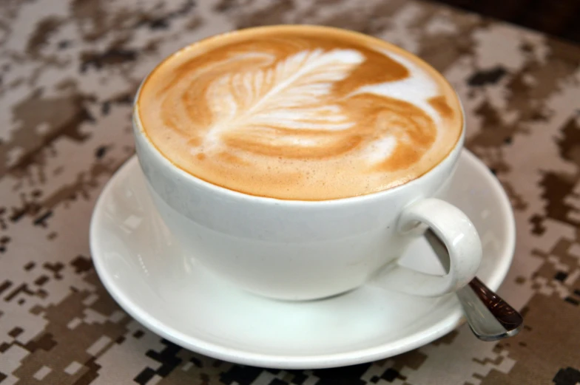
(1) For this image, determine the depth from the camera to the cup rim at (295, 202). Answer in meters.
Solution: 0.283 meters.
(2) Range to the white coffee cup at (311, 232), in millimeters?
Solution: 291 millimeters.
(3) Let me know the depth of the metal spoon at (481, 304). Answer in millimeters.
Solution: 310 millimeters.
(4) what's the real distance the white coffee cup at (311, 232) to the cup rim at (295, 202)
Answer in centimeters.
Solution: 1.3 centimeters.
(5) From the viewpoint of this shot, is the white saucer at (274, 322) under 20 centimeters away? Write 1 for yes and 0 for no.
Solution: 0
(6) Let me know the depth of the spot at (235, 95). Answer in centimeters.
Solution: 32.5 centimeters.
